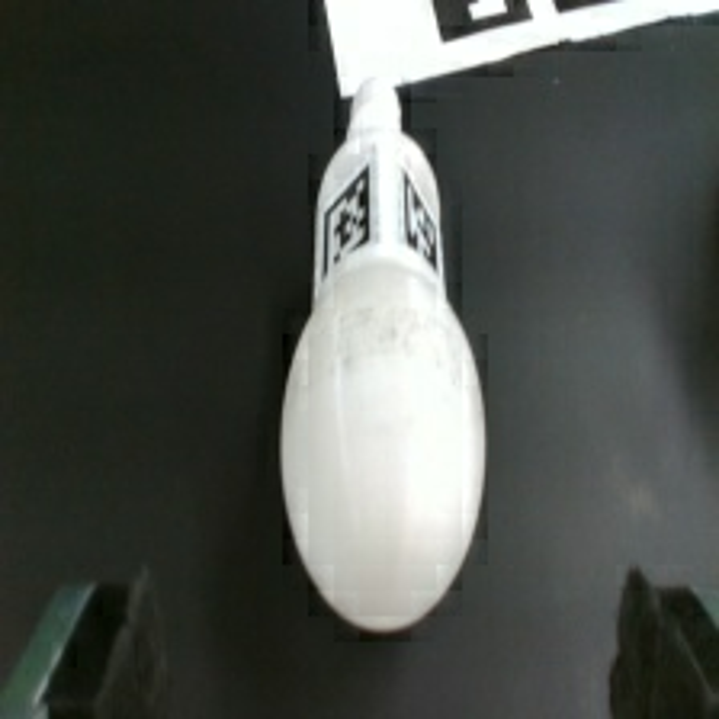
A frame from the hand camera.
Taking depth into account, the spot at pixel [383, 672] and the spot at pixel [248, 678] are 4 cm apart.
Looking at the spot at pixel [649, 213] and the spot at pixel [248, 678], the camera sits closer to the spot at pixel [248, 678].
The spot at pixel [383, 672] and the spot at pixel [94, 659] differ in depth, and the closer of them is the spot at pixel [94, 659].
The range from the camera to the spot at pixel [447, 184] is 22 cm.
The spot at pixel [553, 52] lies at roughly 25 cm from the camera.
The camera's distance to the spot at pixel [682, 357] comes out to 20 cm.
